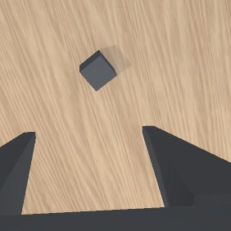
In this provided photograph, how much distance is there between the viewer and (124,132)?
53.0cm

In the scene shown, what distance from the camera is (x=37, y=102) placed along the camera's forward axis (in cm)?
48.9

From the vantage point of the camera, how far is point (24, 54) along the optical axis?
45.4 centimetres

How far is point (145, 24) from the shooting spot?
458 millimetres

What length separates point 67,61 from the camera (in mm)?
467

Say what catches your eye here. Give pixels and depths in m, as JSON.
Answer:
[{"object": "cube", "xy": [97, 70], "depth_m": 0.438}]
